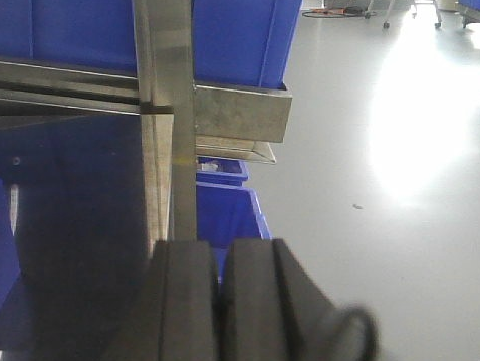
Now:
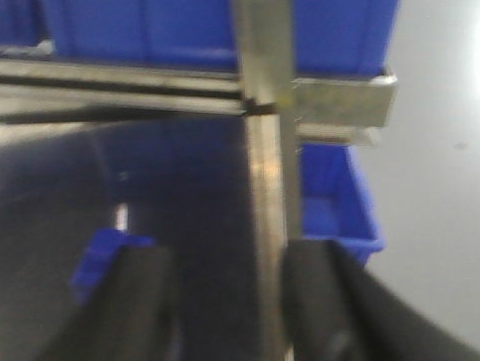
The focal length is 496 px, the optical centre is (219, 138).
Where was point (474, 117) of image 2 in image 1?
[371, 178]
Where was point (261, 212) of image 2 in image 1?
[147, 193]
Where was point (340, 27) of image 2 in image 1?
[241, 37]
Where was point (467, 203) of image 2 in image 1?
[366, 257]
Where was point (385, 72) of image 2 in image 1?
[284, 88]
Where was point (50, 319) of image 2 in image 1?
out of view
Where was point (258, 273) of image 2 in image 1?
[136, 245]
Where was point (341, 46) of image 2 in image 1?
[242, 57]
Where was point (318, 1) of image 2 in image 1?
[220, 8]
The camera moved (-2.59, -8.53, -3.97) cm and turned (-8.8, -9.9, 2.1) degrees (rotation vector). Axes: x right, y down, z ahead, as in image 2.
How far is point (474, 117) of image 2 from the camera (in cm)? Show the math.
Match in image 1: (371, 178)
Lens distortion: small
Corrected for the turn = (371, 178) rotated by (8.8, 9.9, -2.1) degrees = (471, 94)
Parallax in y = 94 - 117 = -23 px
Pixels from centre = 94 - 138 = -44 px
Depth = (focal length × move down - pixels from centre × move ahead) / parallax = (496 × (-8.53) - (-44) × (-3.97)) / (-23) = (-4230.88 - 174.68) / (-23) = -4405.56 / (-23) = 191.5 cm
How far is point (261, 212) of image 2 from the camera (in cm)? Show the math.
Match in image 1: (147, 193)
Lens distortion: small
Corrected for the turn = (147, 193) rotated by (8.8, 9.9, -2.1) degrees = (234, 117)
Parallax in y = 117 - 212 = -95 px
Pixels from centre = 117 - 138 = -21 px
Depth = (focal length × move down - pixels from centre × move ahead) / parallax = (496 × (-8.53) - (-21) × (-3.97)) / (-95) = (-4230.88 - 83.37) / (-95) = -4314.25 / (-95) = 45.4 cm
